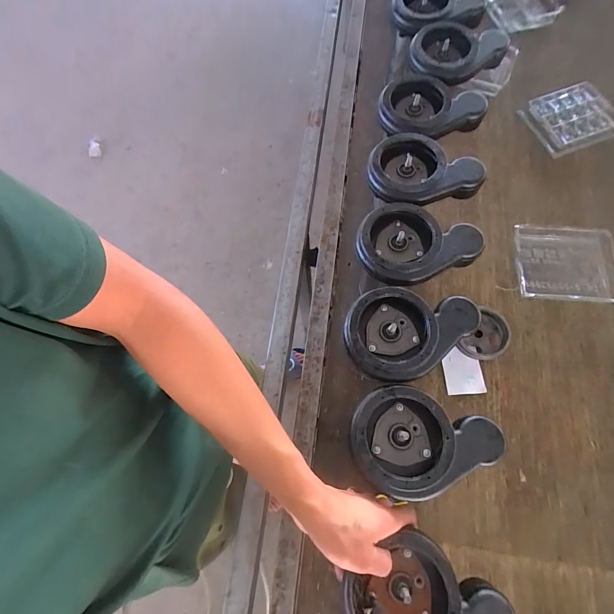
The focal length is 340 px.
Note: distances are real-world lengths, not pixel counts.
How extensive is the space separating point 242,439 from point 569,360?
0.601m

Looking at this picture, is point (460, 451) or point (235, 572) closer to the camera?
point (460, 451)

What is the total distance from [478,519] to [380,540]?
0.889 feet

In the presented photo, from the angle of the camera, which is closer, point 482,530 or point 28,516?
point 28,516

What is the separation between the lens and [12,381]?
216 mm

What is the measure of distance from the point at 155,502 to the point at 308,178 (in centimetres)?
62.6

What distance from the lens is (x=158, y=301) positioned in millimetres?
280

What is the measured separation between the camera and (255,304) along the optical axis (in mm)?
1473

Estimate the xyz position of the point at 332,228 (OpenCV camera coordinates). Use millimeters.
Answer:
(51, -160, 693)

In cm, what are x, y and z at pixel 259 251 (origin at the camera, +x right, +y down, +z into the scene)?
(-21.5, -24.9, 152.8)

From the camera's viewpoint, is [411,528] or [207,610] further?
[207,610]

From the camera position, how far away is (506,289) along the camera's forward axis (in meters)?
0.642

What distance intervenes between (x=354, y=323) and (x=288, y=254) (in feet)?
0.884

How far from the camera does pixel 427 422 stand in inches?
15.93

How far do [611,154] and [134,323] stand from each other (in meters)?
0.997

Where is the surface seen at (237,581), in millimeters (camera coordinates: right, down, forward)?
(-101, 401, 496)

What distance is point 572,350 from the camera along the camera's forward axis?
0.608 metres

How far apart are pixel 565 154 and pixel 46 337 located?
989 millimetres

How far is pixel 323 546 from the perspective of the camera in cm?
32.7

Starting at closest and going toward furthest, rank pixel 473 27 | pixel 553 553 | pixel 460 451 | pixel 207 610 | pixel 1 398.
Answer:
pixel 1 398
pixel 460 451
pixel 553 553
pixel 473 27
pixel 207 610

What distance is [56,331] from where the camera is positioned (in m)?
0.250

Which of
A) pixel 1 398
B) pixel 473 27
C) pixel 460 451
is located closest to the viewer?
pixel 1 398

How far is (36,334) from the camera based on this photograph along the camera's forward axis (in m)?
0.233
